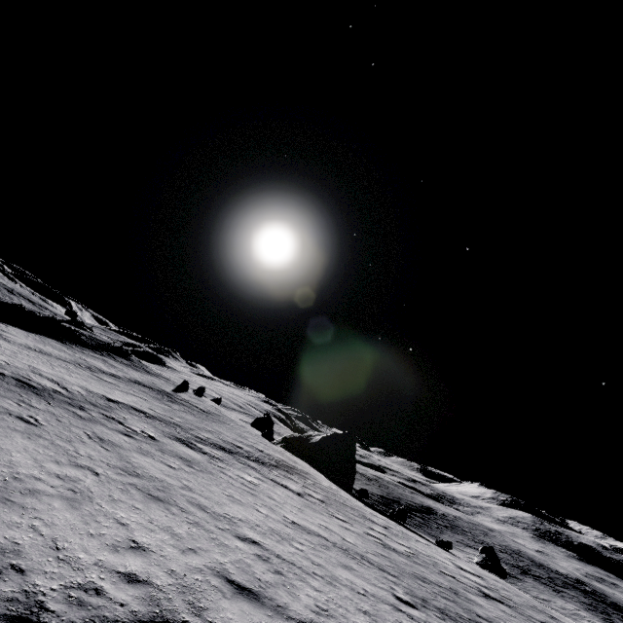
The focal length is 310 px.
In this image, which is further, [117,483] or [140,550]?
[117,483]

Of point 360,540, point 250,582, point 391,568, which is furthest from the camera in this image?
point 360,540

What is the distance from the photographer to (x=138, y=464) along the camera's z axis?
38.6 feet

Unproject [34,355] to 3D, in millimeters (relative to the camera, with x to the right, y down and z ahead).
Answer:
(-21004, 3359, 23625)

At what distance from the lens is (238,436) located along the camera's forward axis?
29.0 meters

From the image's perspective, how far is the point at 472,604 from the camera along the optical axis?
43.4 feet

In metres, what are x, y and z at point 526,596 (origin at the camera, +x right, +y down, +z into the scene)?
(13.52, 17.94, 19.62)

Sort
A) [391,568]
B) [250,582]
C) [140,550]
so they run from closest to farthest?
[140,550], [250,582], [391,568]

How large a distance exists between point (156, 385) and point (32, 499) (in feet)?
108

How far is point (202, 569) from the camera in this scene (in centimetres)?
726

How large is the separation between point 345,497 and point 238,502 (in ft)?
47.0

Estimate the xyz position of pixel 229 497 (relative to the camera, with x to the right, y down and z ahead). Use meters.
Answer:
(-3.36, 7.61, 12.71)

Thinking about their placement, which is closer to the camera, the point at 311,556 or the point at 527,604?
the point at 311,556

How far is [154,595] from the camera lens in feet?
19.1

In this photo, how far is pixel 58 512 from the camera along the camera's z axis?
6918 millimetres

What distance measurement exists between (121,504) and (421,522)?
67.4 meters

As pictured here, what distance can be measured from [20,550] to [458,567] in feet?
70.4

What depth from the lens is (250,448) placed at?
86.7ft

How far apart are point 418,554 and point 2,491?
61.4 ft

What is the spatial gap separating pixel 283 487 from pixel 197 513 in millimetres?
9624

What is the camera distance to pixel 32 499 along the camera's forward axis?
693 centimetres

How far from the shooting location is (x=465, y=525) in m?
69.6

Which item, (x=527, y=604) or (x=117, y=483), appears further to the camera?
(x=527, y=604)
